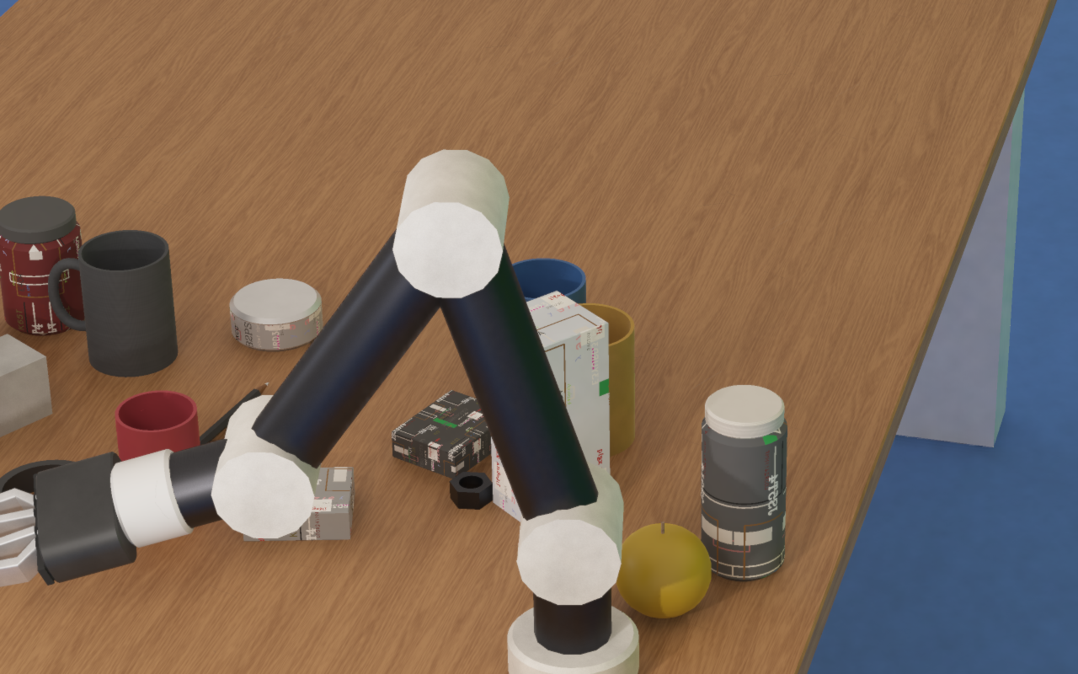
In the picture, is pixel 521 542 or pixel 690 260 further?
pixel 690 260

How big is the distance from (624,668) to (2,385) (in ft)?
2.198

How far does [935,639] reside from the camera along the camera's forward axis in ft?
12.861

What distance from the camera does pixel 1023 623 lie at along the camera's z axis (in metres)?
3.948

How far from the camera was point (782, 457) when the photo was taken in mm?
2492

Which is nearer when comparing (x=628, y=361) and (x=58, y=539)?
(x=58, y=539)

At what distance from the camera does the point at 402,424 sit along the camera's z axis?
8.895ft

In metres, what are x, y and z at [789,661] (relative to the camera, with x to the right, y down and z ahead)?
(0.195, 0.253, 2.438)

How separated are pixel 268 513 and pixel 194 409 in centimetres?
27.2

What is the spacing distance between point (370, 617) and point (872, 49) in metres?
1.192

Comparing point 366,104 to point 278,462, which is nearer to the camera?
point 278,462

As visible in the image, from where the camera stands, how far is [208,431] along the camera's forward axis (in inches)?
107.90

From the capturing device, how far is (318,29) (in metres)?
3.517

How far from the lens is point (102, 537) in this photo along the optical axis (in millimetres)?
2358

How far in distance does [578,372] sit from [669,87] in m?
0.877

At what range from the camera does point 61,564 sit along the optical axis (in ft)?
7.765

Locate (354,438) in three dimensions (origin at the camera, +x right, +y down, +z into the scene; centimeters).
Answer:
(-16.2, 8.9, 274.4)
